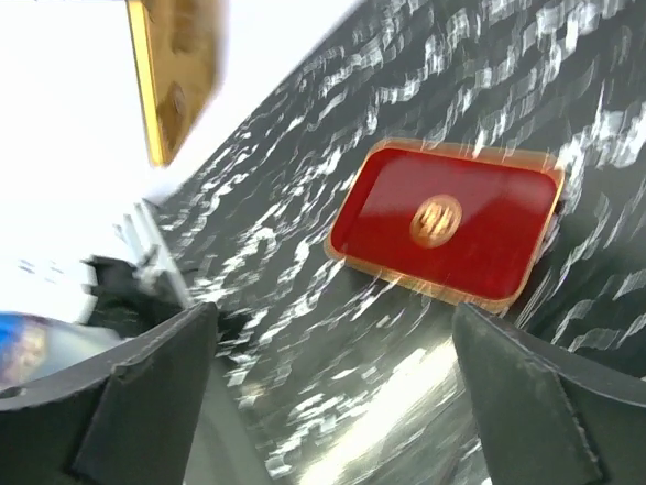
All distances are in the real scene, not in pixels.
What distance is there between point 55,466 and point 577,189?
0.478 meters

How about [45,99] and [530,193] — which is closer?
[530,193]

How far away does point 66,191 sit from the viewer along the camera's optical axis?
76.8 cm

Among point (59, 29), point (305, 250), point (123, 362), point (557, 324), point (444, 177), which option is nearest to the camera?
point (123, 362)

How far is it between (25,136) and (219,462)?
1.888 ft

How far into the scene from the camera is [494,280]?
429 millimetres

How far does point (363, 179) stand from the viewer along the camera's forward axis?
1.839 feet

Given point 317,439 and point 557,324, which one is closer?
point 557,324

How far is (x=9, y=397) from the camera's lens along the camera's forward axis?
7.4 cm

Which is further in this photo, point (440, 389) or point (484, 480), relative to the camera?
point (440, 389)

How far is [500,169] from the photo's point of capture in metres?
0.477

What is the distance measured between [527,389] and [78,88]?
2.553 ft

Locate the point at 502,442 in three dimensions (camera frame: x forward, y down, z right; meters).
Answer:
(0.104, 0.050, 0.045)

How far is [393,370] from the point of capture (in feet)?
1.465

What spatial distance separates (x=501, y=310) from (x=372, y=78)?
16.15 inches

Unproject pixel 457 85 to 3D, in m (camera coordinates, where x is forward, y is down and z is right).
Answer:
(0.566, -0.208, 0.178)

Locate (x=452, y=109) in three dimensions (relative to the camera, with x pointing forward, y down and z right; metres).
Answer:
(0.553, -0.172, 0.168)

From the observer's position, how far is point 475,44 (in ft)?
1.902

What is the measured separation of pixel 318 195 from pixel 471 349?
0.491 metres

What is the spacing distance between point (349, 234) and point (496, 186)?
18.4 centimetres

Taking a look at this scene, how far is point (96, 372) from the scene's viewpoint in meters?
0.088

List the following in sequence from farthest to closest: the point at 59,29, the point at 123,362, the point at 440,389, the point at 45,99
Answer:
1. the point at 45,99
2. the point at 59,29
3. the point at 440,389
4. the point at 123,362

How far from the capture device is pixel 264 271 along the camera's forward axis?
23.58 inches
